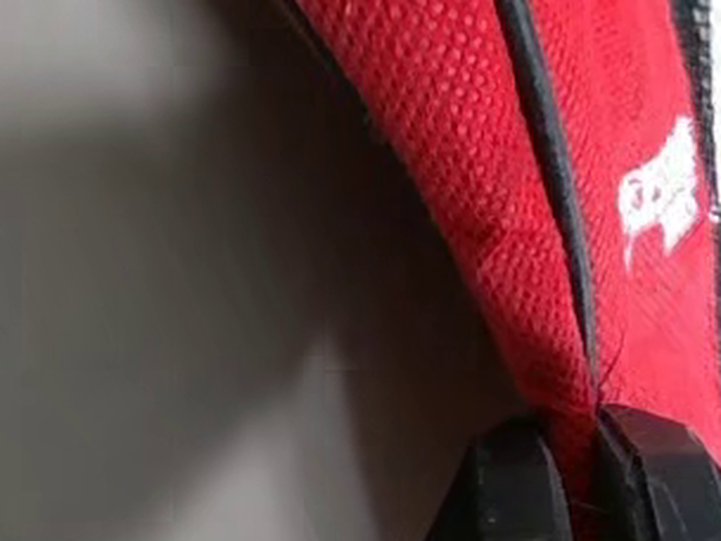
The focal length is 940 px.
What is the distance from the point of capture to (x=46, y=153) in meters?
0.09

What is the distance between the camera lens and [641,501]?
7.2 cm

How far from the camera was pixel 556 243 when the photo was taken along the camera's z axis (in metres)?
0.09

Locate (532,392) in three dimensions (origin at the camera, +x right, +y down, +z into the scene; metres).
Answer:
(0.017, 0.012, 0.091)

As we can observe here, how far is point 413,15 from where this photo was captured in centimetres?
7.6

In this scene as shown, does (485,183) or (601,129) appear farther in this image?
(601,129)

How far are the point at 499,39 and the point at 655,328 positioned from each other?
62 mm

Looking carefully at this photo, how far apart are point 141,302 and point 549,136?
44 mm

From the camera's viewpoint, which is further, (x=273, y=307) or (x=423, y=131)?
(x=273, y=307)

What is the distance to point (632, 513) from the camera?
0.07 m

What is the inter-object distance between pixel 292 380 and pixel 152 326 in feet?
0.08

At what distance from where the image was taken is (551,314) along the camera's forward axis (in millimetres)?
87

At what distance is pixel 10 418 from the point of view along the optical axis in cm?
8.7

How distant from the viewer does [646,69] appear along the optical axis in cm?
13.1

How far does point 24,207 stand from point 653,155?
0.08m

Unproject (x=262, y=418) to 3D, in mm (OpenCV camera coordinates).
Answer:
(-11, 18, 113)

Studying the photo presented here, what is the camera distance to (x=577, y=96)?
10.1 centimetres

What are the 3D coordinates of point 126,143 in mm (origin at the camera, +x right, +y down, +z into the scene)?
(-22, -12, 94)

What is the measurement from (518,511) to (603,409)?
22 millimetres

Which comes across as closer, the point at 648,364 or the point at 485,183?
the point at 485,183
